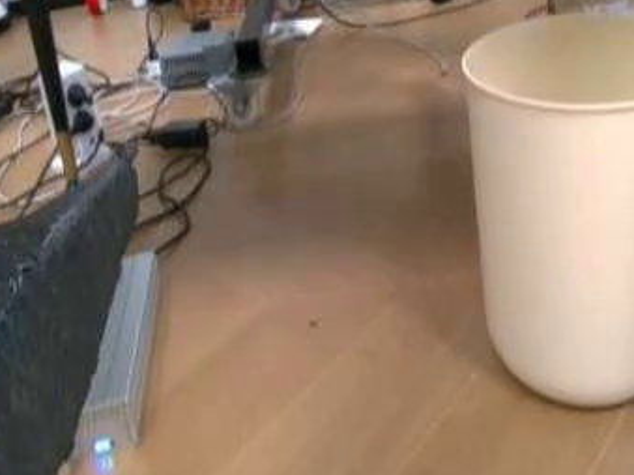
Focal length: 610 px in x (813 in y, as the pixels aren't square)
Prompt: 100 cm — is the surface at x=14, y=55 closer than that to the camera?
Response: no

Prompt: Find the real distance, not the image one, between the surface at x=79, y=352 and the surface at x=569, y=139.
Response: Estimated: 45.5 cm.

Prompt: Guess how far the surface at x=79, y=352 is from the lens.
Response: About 9.5 cm.

